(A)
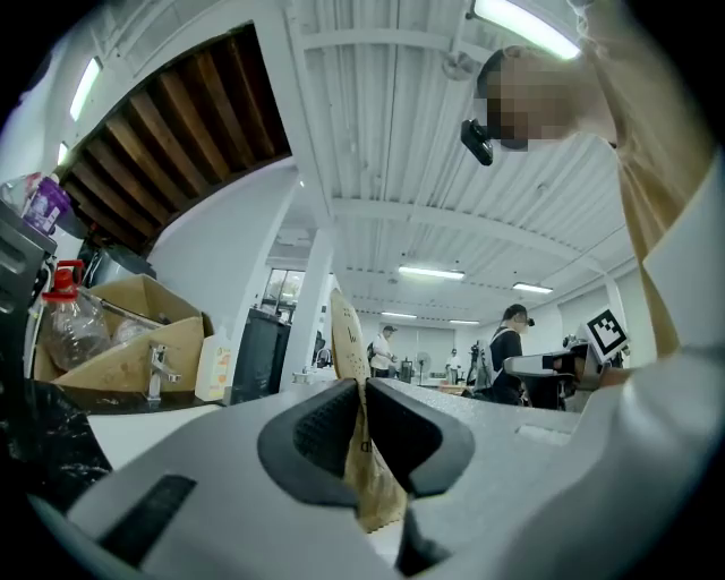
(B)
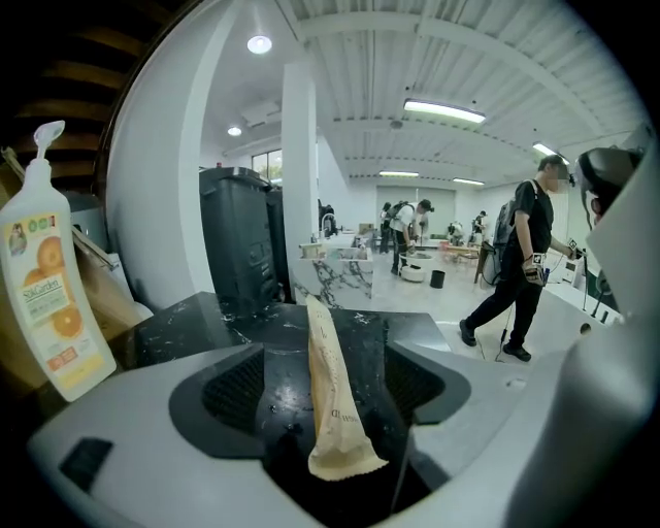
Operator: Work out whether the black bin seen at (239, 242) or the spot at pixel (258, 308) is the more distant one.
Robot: the black bin seen at (239, 242)
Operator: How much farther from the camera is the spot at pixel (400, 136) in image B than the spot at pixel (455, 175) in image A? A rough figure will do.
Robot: 1.1 meters
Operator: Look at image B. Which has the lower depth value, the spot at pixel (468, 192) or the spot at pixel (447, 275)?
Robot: the spot at pixel (447, 275)
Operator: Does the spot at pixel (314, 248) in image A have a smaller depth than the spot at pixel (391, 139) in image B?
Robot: yes
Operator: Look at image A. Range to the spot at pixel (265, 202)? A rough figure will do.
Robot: 1.3 meters
